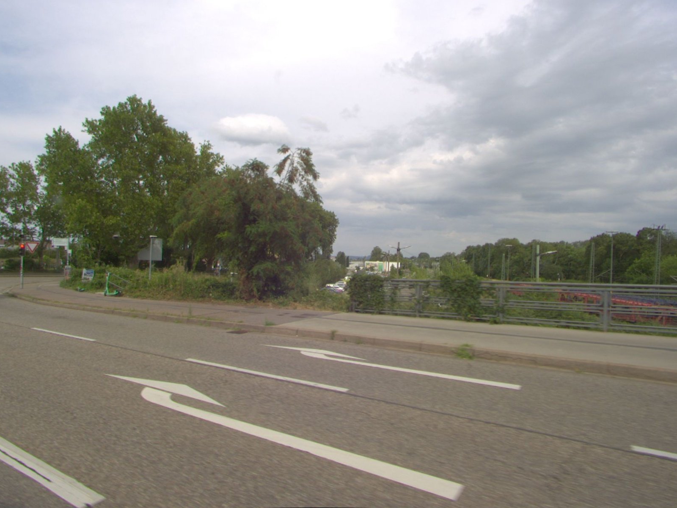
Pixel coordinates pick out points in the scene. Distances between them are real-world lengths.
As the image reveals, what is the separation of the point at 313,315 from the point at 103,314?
7243mm

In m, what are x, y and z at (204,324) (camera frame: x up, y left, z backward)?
(-1.91, 3.77, -11.40)

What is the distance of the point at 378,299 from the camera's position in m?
12.5

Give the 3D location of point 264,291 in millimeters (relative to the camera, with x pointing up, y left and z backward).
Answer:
(-1480, 3021, -16683)

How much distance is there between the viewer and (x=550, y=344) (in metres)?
8.24

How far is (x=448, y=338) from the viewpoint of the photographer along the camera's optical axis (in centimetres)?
870

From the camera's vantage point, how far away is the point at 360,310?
12.9 meters

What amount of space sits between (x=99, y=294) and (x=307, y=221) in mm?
12495

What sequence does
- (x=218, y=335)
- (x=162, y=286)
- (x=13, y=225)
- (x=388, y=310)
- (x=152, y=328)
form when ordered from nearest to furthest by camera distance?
1. (x=218, y=335)
2. (x=152, y=328)
3. (x=388, y=310)
4. (x=162, y=286)
5. (x=13, y=225)

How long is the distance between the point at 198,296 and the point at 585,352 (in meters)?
14.4

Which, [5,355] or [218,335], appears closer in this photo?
[5,355]

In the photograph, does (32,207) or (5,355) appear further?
(32,207)

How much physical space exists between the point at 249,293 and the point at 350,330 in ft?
24.8

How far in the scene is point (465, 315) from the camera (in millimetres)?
11149

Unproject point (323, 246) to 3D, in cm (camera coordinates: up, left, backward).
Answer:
(28, 63, -1657)

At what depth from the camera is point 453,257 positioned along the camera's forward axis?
56.7 metres

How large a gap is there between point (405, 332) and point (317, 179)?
9809 mm

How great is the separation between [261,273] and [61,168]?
39.7 m

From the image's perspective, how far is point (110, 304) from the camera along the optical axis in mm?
15529

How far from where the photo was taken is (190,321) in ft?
38.5

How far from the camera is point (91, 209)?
1662 inches

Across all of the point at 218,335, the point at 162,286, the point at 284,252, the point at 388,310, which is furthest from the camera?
the point at 162,286

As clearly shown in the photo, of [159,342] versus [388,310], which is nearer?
[159,342]
